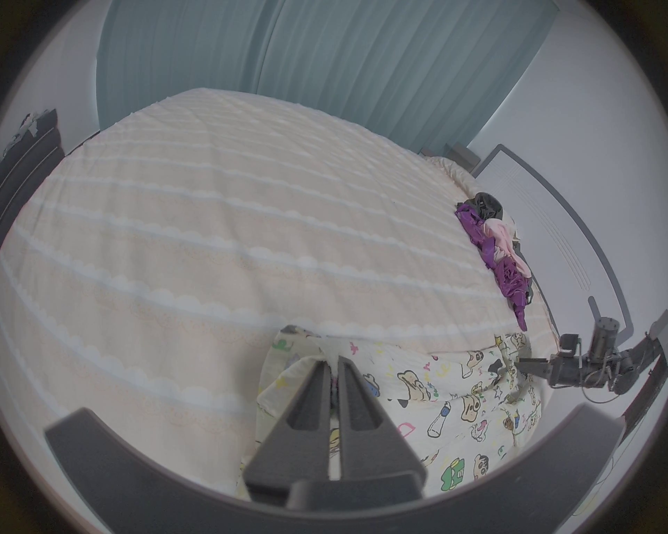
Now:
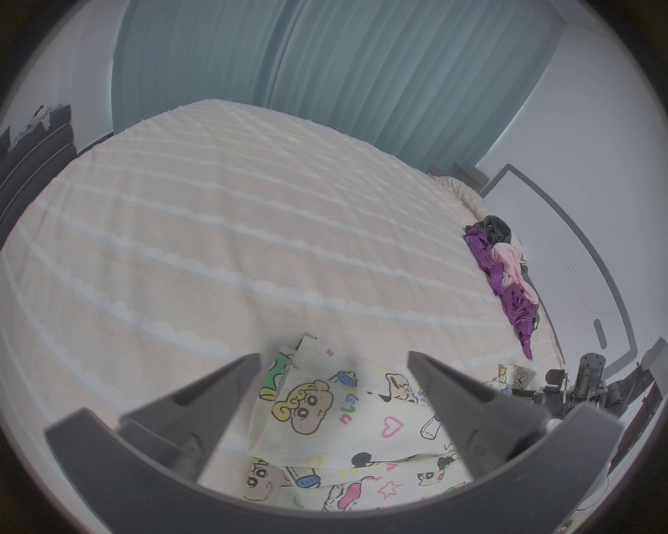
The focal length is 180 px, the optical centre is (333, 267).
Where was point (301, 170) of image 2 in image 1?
[292, 149]
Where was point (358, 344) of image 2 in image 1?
[352, 304]
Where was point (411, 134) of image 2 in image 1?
[401, 115]
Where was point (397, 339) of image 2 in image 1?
[391, 300]
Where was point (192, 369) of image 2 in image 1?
[192, 330]
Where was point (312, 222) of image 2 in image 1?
[305, 195]
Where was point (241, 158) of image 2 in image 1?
[232, 140]
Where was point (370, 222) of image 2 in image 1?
[361, 196]
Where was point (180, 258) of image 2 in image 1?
[178, 231]
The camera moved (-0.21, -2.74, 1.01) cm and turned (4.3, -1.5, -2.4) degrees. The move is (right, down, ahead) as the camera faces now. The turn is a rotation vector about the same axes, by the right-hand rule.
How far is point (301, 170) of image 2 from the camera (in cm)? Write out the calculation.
Same point in image 1: (292, 149)
Lens distortion: too large to triangulate
Depth by eye: about 38.9 cm
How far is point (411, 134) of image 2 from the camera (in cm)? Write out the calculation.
Same point in image 1: (401, 115)
Lens distortion: too large to triangulate
Depth by eye: about 107.5 cm
